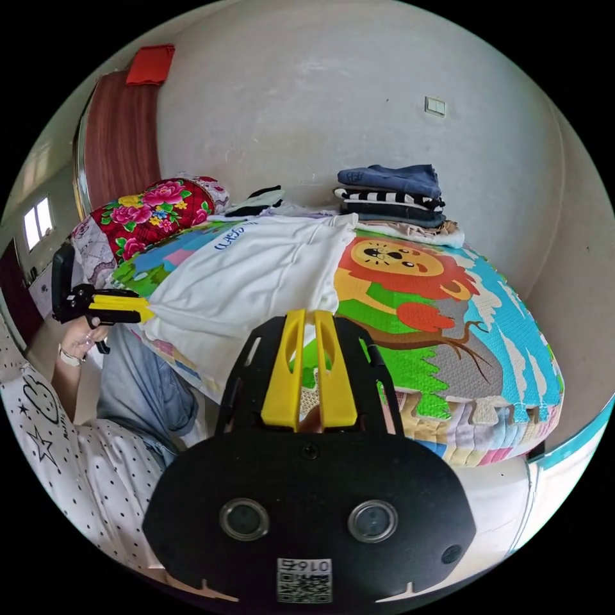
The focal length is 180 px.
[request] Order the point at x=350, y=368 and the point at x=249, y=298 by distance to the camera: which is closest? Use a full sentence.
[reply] Out of the point at x=350, y=368 and the point at x=249, y=298, closest to the camera is the point at x=350, y=368.
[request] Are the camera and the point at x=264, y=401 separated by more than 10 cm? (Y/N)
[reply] N
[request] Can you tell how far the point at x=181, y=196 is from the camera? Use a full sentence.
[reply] The point at x=181, y=196 lies at roughly 91.5 cm from the camera.
